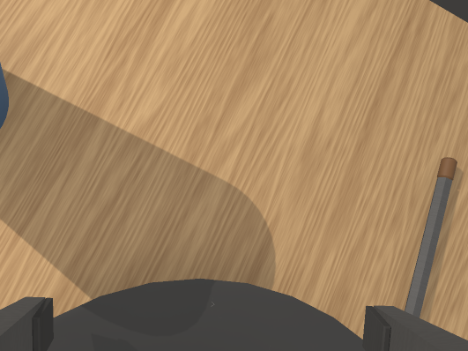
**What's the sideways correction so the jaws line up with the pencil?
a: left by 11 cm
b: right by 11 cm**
b: right by 11 cm

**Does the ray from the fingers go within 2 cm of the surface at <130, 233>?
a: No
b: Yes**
a: No

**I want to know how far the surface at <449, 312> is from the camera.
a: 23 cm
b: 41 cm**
a: 23 cm

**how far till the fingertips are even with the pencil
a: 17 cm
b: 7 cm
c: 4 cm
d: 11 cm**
b: 7 cm

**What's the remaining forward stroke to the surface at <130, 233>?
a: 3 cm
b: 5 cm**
b: 5 cm

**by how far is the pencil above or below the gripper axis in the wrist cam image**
up by 1 cm

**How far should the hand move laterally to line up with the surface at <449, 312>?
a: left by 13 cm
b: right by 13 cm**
b: right by 13 cm

